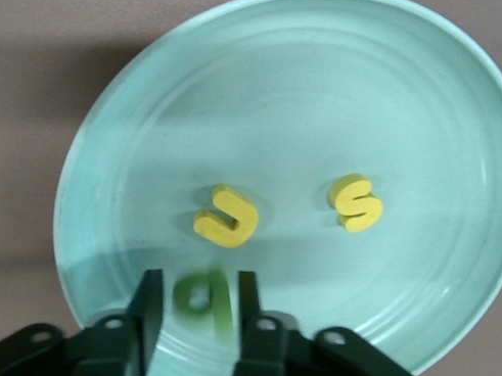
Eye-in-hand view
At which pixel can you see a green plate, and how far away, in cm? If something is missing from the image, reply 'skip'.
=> column 327, row 88, 17 centimetres
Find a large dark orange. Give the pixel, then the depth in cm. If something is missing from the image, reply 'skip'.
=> skip
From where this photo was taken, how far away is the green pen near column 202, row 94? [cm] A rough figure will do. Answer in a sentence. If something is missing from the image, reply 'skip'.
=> skip
